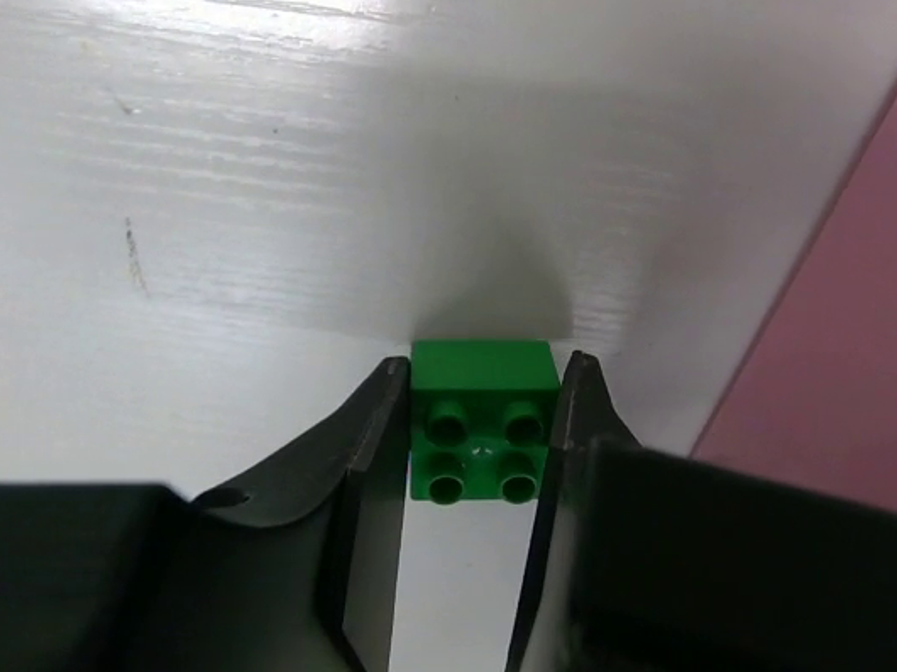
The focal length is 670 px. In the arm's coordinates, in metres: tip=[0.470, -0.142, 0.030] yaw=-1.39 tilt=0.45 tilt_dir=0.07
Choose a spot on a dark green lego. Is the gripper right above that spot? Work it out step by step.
Dark green lego: at (486, 395)
Going straight down, the gripper lands at: (441, 378)
Offset right in the image ≈ 0.010 m
Offset up in the image ≈ 0.003 m
Image right, in the arm's axes = (cos(yaw), sin(yaw)) = (cos(-1.39), sin(-1.39)) = (0.180, -0.984)
Image up, in the arm's axes = (-sin(yaw), cos(yaw)) = (0.984, 0.180)
Move = offset right · image right + offset up · image up = 0.010 · (0.180, -0.984) + 0.003 · (0.984, 0.180) = (0.005, -0.009) m
Target = tip + move = (0.470, -0.142) + (0.005, -0.009) = (0.475, -0.151) m
Distance to move = √(0.005² + (-0.009)²) = 0.010 m
Lined up (within 0.02 m)? 0.010 < 0.02, so yes
